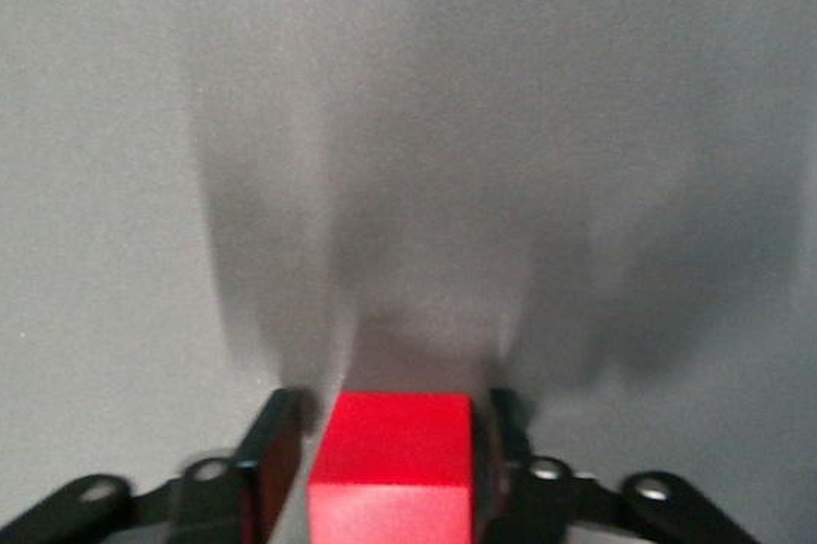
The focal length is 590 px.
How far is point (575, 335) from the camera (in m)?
0.144
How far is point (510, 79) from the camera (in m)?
0.130
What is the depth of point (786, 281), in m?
0.137
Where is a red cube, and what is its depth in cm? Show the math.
Pixel: (391, 485)
Edges: (308, 486), (472, 486)
Size in pixels = 472 − 308 = 164 px
Real size ≈ 3.4 cm
Depth = focal length × real size / size in pixels = 590 × 3.4 / 164 = 12.2 cm
